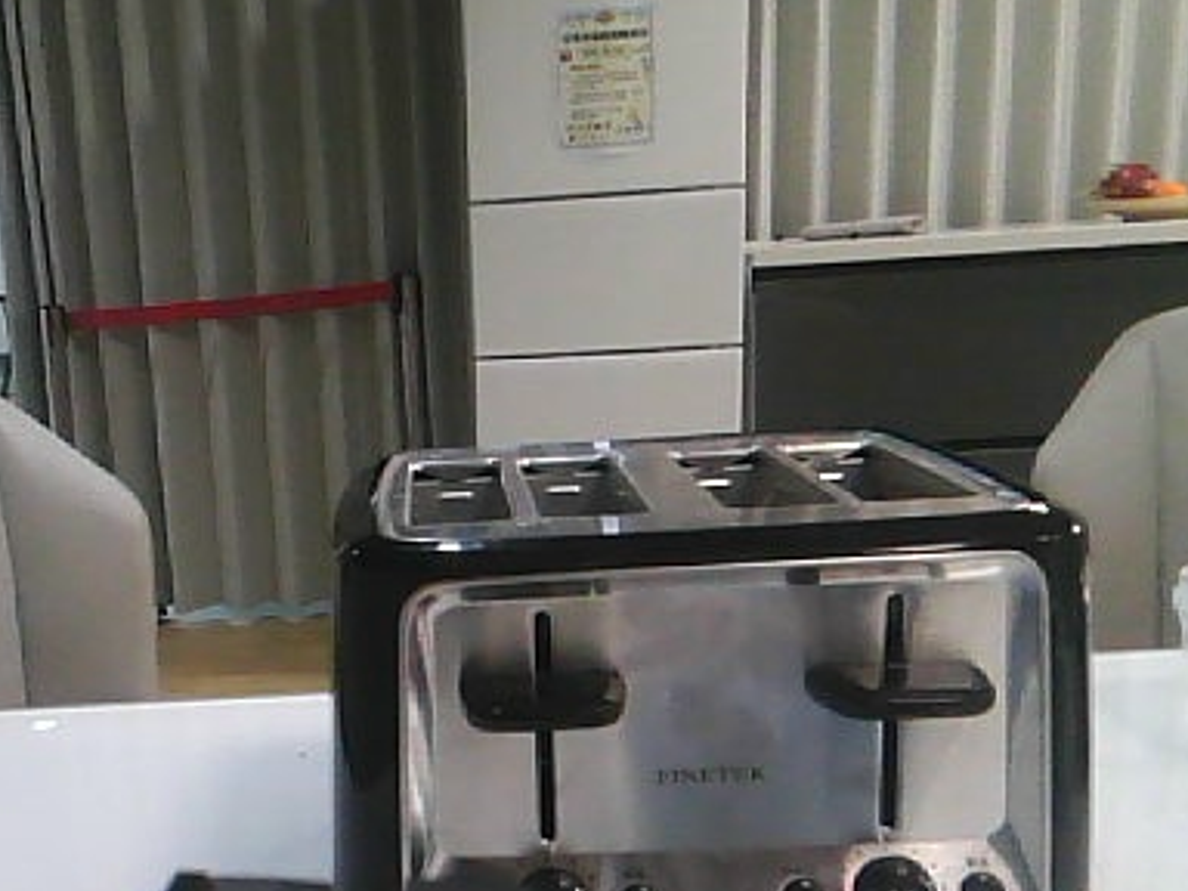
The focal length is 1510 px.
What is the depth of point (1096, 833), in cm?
67.7
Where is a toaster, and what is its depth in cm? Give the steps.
Pixel: (744, 691)
Opposite edges: (339, 723), (1087, 711)
Size in pixels = √((1087 - 339)² + (723 - 711)²) = 748 px
True size ≈ 24.8 cm
Distance = focal length × true size / size in pixels = 1510 × 24.8 / 748 = 50.1 cm
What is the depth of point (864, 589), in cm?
49.6
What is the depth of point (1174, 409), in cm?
166.3
